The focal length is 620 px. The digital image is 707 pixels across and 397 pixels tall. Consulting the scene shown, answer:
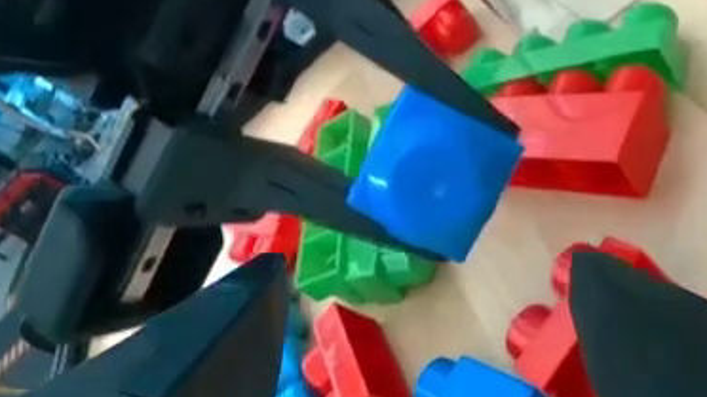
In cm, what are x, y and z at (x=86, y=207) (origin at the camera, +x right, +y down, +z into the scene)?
(-7.3, 0.3, 17.1)

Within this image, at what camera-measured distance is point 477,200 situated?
0.13 m

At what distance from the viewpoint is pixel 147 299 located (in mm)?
199

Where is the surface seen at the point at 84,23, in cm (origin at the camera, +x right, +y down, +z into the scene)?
(-6.6, -4.3, 15.3)

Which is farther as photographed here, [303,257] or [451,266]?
[303,257]

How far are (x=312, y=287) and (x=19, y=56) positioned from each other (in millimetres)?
227

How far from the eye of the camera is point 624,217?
271mm

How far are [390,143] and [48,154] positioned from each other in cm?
444.9

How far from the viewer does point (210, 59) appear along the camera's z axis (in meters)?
0.18

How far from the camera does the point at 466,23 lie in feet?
1.37

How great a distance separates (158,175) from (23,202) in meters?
4.10

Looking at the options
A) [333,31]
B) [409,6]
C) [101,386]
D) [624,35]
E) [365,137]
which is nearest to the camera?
[101,386]

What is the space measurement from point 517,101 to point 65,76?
22.3 cm

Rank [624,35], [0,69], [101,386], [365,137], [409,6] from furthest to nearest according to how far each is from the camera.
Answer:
[409,6], [365,137], [624,35], [0,69], [101,386]

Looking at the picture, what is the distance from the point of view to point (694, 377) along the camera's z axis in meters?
0.07

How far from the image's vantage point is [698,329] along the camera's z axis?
0.231 feet

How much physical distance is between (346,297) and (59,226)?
7.54 inches

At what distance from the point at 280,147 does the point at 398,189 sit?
0.07 meters

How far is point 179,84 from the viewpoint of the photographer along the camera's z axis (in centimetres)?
17.3

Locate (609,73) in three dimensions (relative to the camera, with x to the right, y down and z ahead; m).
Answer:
(0.125, -0.061, 0.293)

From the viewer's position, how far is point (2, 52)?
0.13 metres

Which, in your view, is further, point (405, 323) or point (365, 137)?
point (365, 137)
